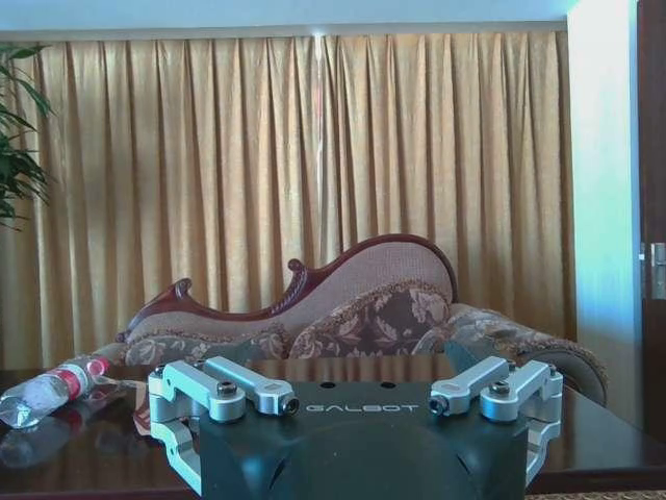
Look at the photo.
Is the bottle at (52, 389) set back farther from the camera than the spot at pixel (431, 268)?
no
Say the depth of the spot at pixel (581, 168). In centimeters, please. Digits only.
217.5
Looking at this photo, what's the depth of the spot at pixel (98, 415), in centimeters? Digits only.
62.2
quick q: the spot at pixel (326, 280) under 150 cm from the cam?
no
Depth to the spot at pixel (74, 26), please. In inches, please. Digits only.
87.4
